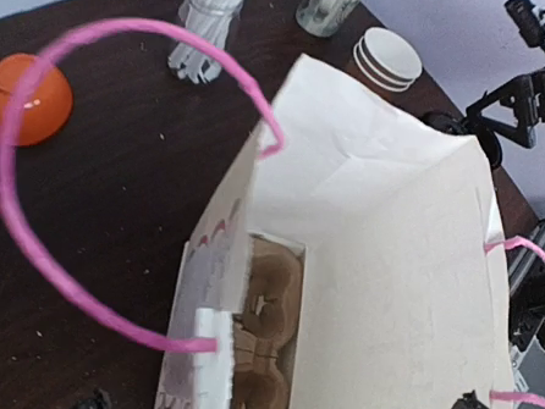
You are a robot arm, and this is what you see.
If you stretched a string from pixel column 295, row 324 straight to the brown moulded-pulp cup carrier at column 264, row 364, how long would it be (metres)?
Approx. 0.05 m.
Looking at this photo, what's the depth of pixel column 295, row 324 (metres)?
Approx. 0.37 m.
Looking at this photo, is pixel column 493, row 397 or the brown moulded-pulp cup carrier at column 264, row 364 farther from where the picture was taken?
The brown moulded-pulp cup carrier at column 264, row 364.
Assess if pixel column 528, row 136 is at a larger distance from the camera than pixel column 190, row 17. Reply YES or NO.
NO.
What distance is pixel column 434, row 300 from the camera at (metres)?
Approx. 0.22 m.
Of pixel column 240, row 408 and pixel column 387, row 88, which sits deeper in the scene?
Pixel column 387, row 88.
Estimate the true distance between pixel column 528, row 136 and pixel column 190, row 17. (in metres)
Approx. 0.37 m.
